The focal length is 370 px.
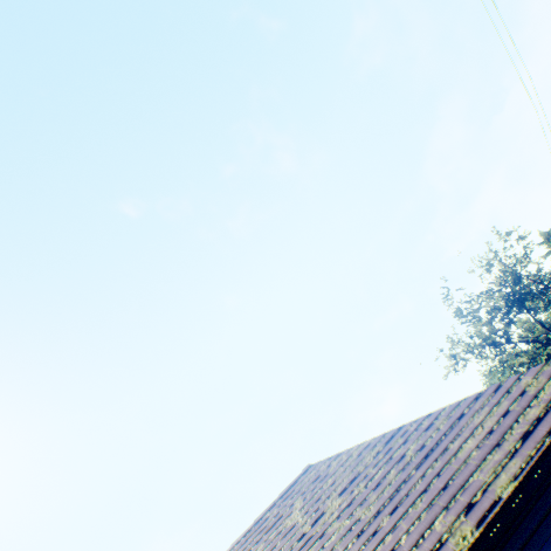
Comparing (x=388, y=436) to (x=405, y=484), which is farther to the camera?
(x=388, y=436)

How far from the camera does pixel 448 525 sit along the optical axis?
4954mm

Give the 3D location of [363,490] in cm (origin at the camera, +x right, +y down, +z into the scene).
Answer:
(186, 454, 741)

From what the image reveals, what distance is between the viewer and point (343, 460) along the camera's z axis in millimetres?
9353

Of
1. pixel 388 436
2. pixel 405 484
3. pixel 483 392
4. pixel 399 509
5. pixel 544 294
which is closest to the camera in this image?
pixel 399 509

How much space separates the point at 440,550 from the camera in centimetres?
470

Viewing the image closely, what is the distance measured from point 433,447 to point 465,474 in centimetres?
126

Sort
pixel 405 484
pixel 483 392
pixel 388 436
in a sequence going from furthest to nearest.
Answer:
pixel 388 436 > pixel 483 392 > pixel 405 484

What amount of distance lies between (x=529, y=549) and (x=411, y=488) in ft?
6.87

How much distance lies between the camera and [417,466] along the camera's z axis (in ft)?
22.1

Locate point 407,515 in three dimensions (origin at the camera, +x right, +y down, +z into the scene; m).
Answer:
(2.20, 3.98, 5.77)

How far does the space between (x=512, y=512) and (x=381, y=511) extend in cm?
259

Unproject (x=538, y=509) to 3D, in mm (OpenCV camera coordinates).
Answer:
(3562, 3167, 4628)

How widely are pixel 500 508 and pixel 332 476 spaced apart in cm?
509

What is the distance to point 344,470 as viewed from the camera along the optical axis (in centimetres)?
880

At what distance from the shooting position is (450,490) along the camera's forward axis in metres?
5.51

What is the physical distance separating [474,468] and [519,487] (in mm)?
877

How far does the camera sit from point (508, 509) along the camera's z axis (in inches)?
182

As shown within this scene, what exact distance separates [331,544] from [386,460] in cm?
204

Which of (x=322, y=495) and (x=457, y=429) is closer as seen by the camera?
(x=457, y=429)

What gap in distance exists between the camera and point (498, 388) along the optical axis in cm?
684

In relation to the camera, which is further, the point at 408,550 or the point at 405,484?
the point at 405,484

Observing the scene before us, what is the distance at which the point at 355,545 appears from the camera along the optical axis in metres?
6.12
